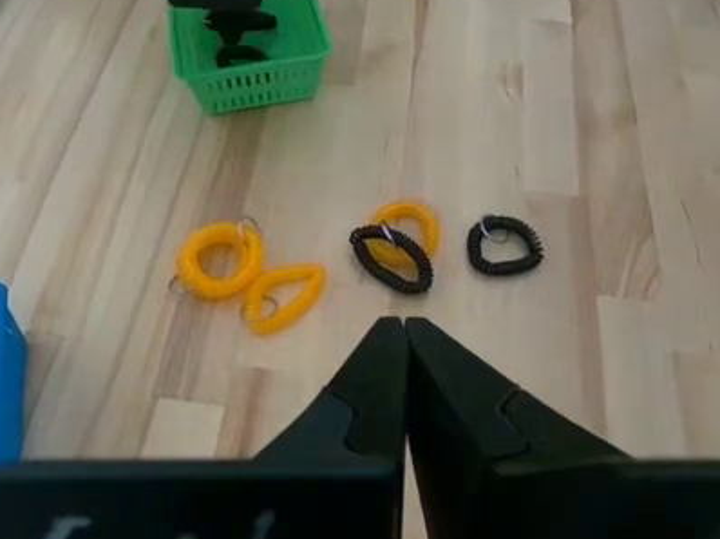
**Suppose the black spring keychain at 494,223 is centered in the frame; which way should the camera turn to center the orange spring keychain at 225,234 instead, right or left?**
Left.

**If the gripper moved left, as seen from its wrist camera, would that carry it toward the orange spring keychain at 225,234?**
Yes.

